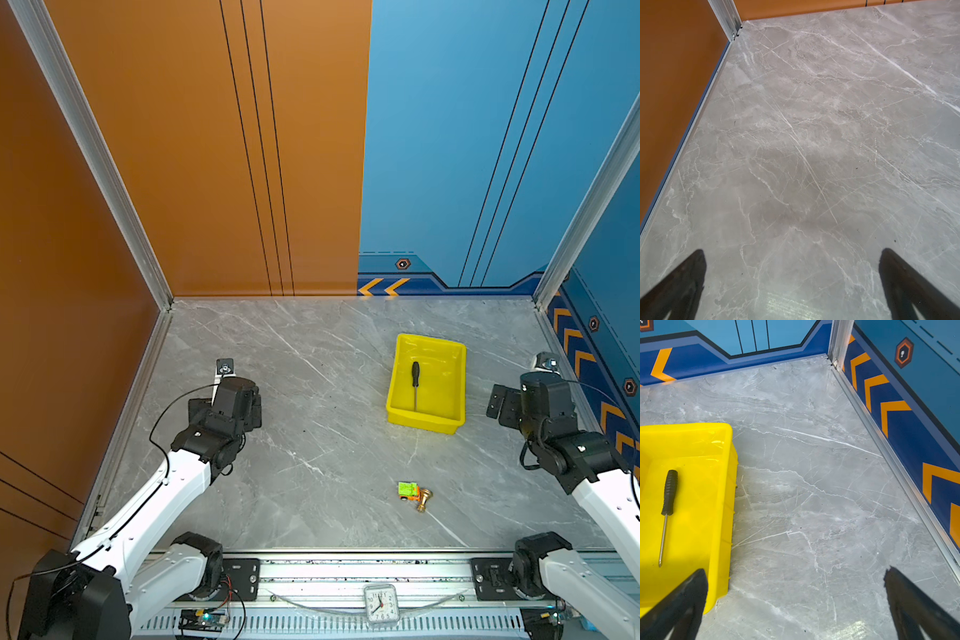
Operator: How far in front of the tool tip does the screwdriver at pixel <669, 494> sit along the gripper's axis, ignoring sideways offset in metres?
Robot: Approximately 0.185 m
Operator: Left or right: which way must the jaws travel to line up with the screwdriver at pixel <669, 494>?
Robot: Left
